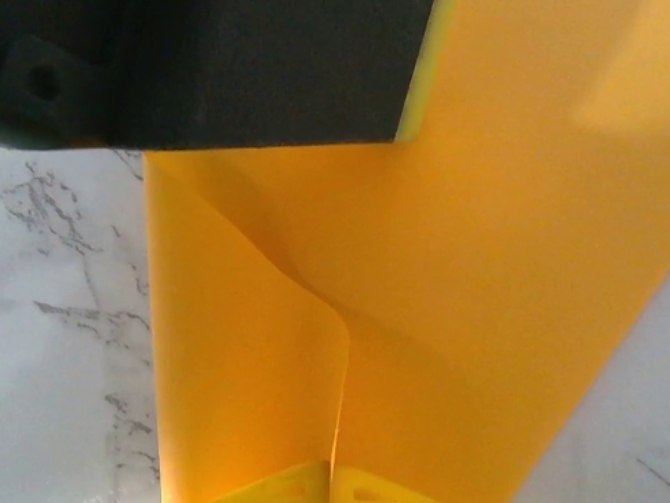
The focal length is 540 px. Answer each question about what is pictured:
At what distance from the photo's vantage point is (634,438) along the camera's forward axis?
88mm

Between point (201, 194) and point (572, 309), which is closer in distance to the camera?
point (572, 309)

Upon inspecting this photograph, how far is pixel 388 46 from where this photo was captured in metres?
0.070

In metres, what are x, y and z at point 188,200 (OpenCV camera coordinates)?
(-0.032, -0.011, 0.118)

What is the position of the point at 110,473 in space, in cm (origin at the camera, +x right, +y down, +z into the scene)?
(-4.4, 4.4, 10.3)

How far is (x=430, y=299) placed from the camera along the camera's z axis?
0.101 m

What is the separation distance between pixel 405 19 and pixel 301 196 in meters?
0.049

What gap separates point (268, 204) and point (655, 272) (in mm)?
74

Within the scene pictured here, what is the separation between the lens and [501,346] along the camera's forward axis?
0.316 ft

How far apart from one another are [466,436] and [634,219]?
4.9 cm

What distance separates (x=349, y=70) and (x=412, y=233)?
0.046m

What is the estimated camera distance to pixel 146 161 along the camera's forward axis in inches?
4.86

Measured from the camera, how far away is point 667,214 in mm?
98

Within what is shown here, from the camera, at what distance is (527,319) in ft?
0.318

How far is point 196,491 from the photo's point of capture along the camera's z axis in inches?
3.88

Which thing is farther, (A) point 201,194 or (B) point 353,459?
(A) point 201,194

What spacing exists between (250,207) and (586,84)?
7.1 centimetres

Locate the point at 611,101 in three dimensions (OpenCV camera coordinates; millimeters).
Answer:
(53, -29, 106)

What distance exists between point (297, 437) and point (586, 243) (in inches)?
2.51

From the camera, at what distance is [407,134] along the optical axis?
0.252 ft
